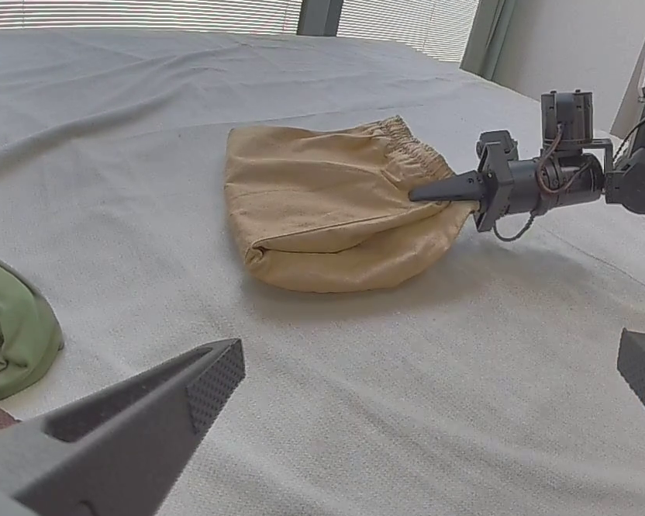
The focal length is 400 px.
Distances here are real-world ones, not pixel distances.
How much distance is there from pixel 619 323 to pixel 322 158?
364mm

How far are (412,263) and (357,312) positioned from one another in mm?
64

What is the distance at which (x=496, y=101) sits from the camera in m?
0.980

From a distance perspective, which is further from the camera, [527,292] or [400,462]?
[527,292]

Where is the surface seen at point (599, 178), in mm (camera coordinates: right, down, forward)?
(287, -71, 350)

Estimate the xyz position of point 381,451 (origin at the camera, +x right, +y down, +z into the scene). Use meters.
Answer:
(0.032, 0.123, 0.253)

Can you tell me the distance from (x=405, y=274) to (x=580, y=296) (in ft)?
0.648

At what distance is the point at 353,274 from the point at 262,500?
180 millimetres

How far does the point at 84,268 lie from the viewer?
0.325 m

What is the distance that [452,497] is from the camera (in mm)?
229

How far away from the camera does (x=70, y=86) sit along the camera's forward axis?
0.584m

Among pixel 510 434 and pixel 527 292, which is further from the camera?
pixel 527 292

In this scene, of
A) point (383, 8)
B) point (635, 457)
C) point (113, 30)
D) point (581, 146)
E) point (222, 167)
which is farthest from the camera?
point (383, 8)

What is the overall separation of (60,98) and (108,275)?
1.277 feet

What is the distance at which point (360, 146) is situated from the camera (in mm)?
455

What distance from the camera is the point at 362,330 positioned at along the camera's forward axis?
327 mm

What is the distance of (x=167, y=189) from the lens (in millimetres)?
425

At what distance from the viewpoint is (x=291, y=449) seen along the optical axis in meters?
0.248

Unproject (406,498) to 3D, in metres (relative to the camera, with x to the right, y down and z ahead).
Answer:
(0.042, 0.144, 0.228)

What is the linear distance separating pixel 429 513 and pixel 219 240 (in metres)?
0.274

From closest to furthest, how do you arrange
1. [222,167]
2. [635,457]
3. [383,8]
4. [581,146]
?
1. [635,457]
2. [581,146]
3. [222,167]
4. [383,8]

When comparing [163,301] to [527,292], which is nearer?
[163,301]

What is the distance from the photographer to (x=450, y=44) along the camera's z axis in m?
1.792
